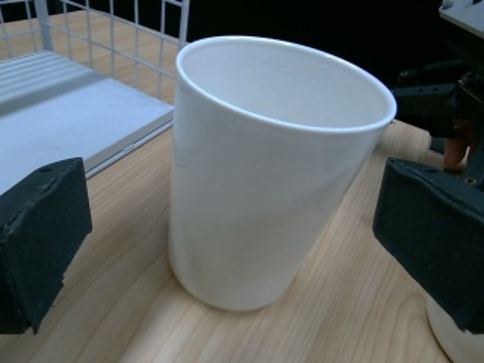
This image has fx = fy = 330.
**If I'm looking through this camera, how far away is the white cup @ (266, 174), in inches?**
3.9in.

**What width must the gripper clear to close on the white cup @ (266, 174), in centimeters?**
6.3cm.

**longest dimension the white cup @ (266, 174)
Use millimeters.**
112mm.

